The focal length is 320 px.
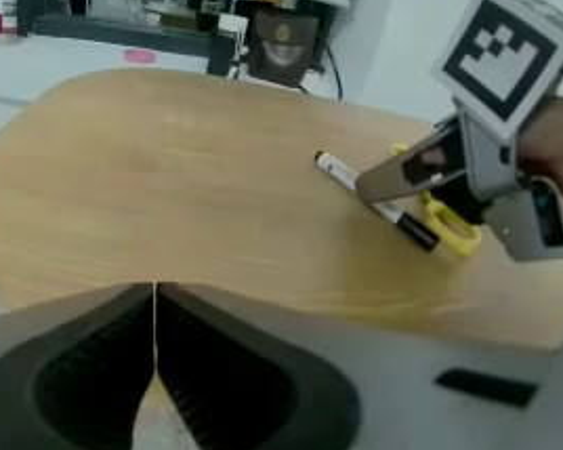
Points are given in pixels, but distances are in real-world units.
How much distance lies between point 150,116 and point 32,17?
2.441ft

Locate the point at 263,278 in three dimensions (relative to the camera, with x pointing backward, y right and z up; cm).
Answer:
(-20.3, -1.0, -3.2)

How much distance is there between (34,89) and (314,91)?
710mm

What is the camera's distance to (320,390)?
0.220 ft

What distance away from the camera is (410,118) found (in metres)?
0.64

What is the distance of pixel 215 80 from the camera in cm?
47.4

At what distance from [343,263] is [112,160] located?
0.19 metres

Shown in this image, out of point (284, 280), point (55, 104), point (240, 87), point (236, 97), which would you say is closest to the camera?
point (284, 280)

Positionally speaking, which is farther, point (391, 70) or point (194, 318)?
point (391, 70)

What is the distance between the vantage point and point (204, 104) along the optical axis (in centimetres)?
38.2

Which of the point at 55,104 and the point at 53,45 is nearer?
the point at 55,104

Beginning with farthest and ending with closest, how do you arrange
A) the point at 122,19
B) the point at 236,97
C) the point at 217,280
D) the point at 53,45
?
the point at 122,19, the point at 53,45, the point at 236,97, the point at 217,280

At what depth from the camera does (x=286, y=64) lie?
787mm

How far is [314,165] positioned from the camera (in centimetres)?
34.2

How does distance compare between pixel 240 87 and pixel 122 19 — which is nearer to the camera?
pixel 240 87

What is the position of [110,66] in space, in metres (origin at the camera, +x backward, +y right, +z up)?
(-0.584, -0.375, 0.355)

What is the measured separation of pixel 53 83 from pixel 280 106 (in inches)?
19.62

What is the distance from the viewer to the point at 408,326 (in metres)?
0.22

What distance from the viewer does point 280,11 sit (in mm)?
728

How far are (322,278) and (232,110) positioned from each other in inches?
10.23

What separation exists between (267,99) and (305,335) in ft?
1.44

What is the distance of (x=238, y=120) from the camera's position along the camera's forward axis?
37.0 centimetres

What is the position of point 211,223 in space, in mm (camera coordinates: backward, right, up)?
(-221, -47, 0)
